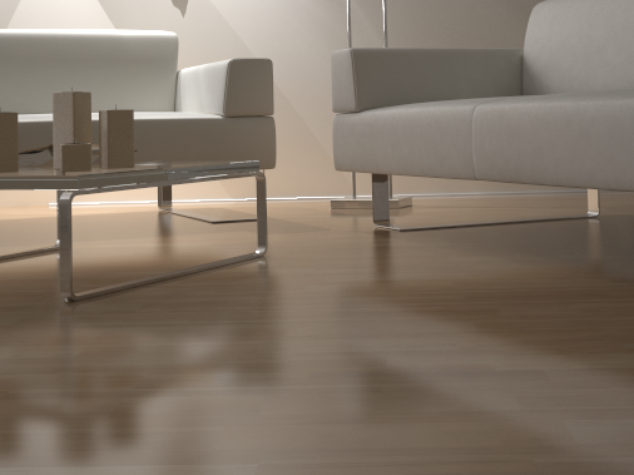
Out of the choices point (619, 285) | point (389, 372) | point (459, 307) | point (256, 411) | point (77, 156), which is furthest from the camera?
point (77, 156)

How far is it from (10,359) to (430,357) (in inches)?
24.8

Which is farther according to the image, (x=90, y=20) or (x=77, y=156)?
(x=90, y=20)

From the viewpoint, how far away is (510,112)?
102 inches

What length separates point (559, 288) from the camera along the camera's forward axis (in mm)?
2231

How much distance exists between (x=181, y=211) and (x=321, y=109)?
908 millimetres

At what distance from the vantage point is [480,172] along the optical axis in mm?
2733

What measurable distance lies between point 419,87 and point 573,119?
3.77ft

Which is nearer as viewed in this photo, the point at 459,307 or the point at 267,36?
the point at 459,307

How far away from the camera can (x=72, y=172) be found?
2.41 m

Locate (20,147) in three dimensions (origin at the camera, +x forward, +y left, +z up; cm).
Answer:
(352, 95, 29)

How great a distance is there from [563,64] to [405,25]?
1.65m

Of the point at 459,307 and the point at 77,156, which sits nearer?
the point at 459,307

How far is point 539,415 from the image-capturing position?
4.30ft

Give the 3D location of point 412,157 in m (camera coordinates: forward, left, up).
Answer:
(3.04, -0.27, 0.22)

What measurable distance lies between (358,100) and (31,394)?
206cm

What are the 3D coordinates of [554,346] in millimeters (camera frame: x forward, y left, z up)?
(1686, -354, -158)

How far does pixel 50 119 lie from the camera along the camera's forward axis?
3.57 meters

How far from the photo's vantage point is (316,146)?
5010 mm

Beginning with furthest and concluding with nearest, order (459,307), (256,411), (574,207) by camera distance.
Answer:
(574,207) > (459,307) > (256,411)

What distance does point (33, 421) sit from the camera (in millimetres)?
1347

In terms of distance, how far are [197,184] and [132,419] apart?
3.74 metres

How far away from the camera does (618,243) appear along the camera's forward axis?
2967mm
